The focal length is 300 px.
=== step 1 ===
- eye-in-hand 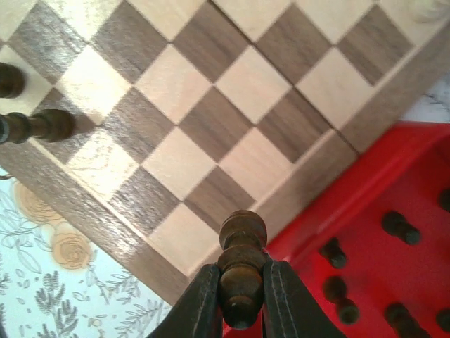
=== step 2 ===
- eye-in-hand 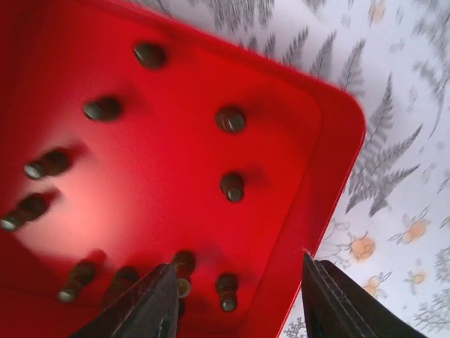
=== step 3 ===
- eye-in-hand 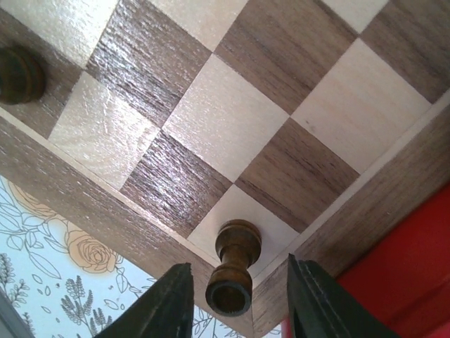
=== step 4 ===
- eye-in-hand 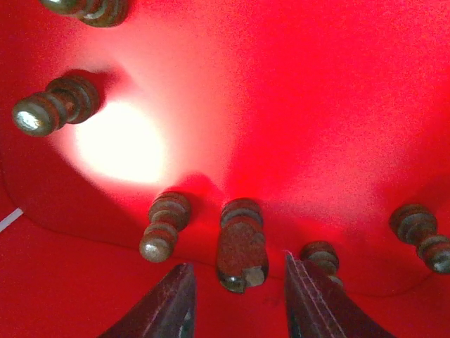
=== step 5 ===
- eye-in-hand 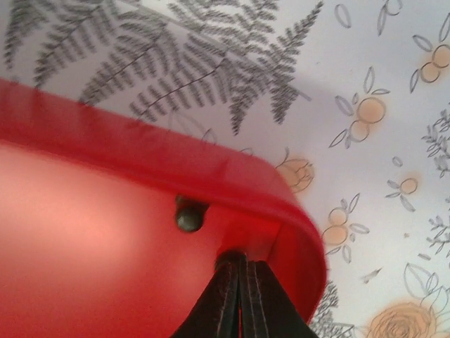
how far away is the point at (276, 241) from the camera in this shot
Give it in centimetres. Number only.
14.0
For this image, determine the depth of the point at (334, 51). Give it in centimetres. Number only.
12.2
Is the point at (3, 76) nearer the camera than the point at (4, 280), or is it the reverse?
point at (3, 76)
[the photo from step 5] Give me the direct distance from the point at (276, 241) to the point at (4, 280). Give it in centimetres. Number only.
13.1
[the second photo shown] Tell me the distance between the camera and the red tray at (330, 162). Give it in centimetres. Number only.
16.2
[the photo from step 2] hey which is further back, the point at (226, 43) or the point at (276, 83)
point at (276, 83)
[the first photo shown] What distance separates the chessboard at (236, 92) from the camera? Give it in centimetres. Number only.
16.1
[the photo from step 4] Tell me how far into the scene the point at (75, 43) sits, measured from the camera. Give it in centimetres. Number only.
9.8
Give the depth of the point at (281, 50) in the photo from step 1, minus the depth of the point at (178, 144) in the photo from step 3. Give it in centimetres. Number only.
5.2
